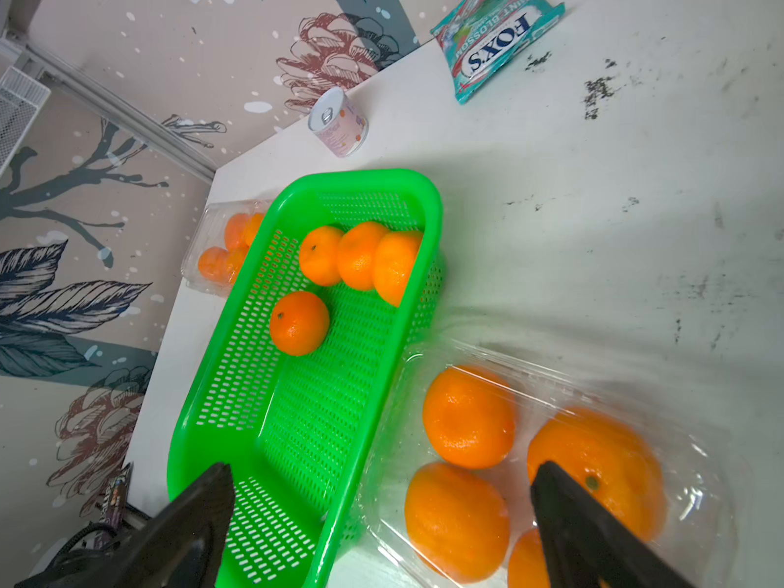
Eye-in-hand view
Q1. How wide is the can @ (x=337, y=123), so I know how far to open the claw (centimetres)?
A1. 9.3 cm

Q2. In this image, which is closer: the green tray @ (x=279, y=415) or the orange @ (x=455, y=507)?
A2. the orange

